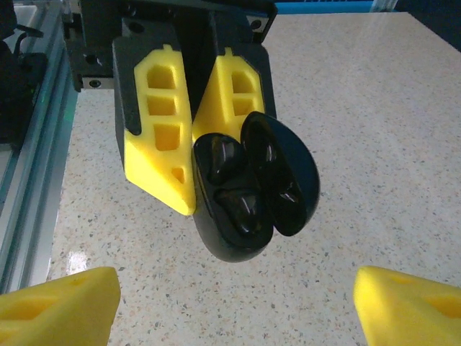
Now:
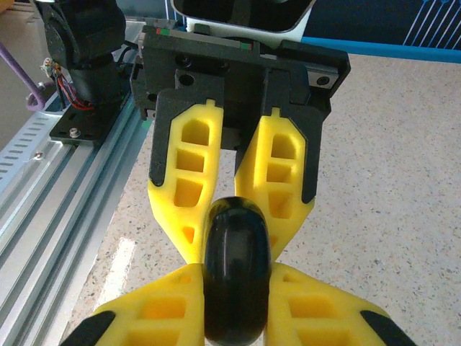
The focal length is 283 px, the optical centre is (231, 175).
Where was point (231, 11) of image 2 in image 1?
out of view
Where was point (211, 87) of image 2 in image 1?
moved
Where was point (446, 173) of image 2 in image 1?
[362, 107]
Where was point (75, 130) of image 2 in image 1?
out of view
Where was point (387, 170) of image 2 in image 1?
[314, 114]
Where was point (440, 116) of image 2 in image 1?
[347, 60]
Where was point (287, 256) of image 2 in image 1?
hidden
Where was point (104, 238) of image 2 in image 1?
[54, 239]
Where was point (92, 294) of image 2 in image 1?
hidden
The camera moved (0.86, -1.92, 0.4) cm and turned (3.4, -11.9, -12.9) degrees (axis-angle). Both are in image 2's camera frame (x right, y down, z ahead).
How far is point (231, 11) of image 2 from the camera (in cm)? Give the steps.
In image 1: out of view, so can't triangulate
Depth by eye: about 12.0 cm
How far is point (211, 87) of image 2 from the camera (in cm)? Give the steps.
In image 1: it moved, so can't triangulate
Depth by eye: about 11.2 cm
